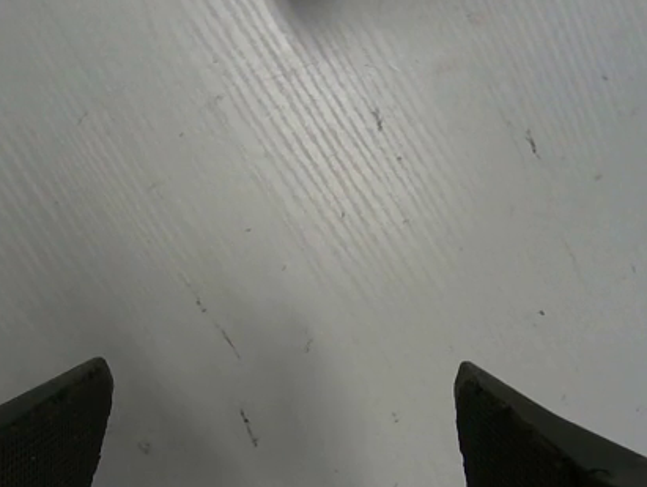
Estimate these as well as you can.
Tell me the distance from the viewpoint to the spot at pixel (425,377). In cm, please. around 24.3 centimeters
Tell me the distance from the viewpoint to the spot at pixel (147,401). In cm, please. around 22.5 centimeters
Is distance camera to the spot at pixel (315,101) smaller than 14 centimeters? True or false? false
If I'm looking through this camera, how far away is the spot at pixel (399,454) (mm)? around 243 millimeters
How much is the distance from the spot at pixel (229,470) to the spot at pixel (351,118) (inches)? around 5.6 inches
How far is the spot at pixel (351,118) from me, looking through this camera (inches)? around 9.1 inches
